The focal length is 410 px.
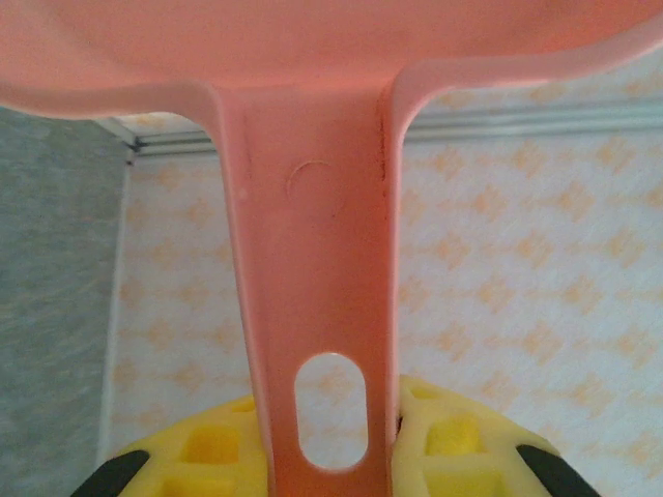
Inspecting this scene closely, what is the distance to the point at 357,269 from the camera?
0.228ft

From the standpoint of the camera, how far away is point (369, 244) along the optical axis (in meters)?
0.068

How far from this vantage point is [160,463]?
6.2 centimetres

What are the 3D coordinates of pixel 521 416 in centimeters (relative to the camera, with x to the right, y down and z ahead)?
(28.2, 24.2, 58.4)

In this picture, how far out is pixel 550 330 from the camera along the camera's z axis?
0.594 meters

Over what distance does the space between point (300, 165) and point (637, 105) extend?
71.7 centimetres

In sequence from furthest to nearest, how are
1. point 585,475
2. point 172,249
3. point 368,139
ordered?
point 172,249, point 585,475, point 368,139

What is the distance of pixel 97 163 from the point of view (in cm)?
61.1

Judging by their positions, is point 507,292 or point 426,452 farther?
point 507,292

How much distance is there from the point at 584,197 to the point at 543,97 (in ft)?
0.534

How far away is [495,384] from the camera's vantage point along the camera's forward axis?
59.8 centimetres

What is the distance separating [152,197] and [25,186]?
0.857 ft

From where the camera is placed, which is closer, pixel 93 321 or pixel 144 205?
pixel 93 321

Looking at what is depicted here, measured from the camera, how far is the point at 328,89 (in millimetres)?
63

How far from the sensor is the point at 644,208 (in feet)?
1.944

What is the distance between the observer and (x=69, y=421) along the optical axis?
1.805 feet

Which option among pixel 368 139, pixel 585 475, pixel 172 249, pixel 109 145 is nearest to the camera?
pixel 368 139

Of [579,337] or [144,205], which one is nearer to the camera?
[579,337]

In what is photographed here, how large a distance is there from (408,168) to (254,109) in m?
0.634

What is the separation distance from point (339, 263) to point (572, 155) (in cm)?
68.4

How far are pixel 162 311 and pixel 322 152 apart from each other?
2.349ft

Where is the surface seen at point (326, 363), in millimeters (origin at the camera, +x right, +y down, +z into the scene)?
(1, 182, 648)

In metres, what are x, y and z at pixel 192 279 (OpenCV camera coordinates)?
(-0.234, 0.051, 0.708)
